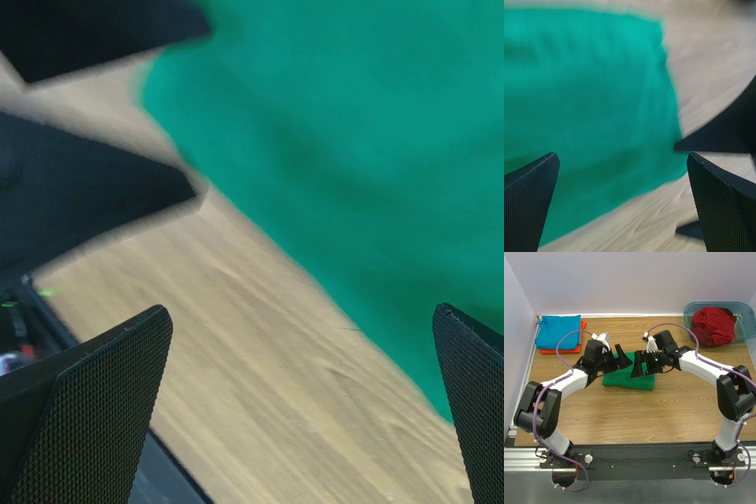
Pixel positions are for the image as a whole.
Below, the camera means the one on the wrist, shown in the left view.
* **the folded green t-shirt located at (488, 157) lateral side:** right
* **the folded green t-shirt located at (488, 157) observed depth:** 191 mm
